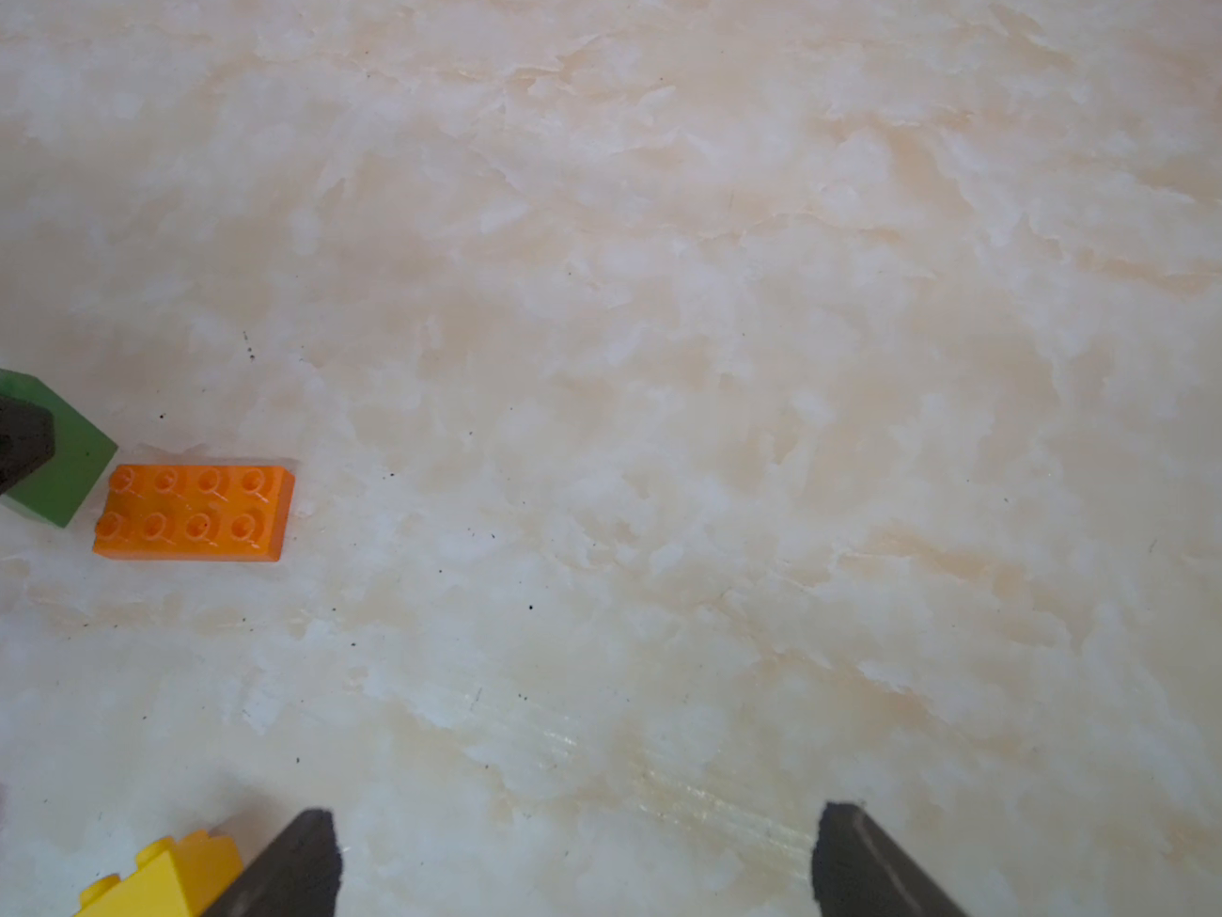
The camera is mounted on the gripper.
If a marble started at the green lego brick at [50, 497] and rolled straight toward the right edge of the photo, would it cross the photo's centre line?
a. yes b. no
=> a. yes
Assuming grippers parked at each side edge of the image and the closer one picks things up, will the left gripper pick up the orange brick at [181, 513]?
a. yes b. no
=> a. yes
